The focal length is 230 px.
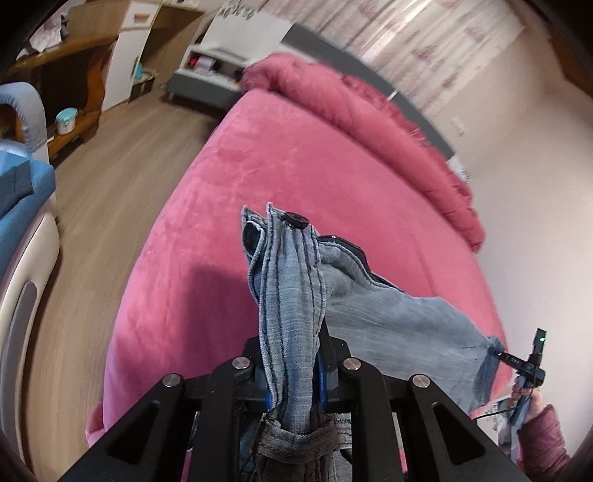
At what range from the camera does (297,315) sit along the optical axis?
9.2cm

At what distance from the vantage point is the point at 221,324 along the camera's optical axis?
20.9cm

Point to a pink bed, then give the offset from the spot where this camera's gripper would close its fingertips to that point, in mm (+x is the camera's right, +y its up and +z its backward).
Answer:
(296, 155), offset (5, 265, -343)

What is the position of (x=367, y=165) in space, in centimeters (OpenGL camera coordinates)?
(25.0, 31.9, -70.8)

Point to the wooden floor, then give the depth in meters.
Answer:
(106, 178), 0.655 meters

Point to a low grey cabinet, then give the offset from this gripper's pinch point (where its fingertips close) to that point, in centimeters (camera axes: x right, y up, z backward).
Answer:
(203, 82), offset (-56.9, 113.8, -89.0)

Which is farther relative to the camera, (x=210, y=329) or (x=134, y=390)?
(x=210, y=329)

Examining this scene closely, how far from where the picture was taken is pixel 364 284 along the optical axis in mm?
184

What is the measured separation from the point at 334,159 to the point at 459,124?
220.4 centimetres

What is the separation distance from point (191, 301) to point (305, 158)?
412mm

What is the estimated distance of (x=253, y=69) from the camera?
655 mm

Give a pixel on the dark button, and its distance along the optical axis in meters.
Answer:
(294, 219), 0.127 meters

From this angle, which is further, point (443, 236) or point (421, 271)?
point (443, 236)

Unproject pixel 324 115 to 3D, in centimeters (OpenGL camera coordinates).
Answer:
(11.5, 54.8, -74.2)

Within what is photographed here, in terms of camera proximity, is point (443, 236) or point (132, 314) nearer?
point (132, 314)

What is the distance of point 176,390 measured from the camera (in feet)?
0.197

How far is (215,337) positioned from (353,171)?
566 millimetres

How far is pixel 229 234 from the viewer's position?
27.4cm

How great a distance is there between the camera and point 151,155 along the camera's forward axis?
840 mm

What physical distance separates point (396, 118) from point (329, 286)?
1385 mm

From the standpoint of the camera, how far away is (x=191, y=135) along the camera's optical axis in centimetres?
106.4
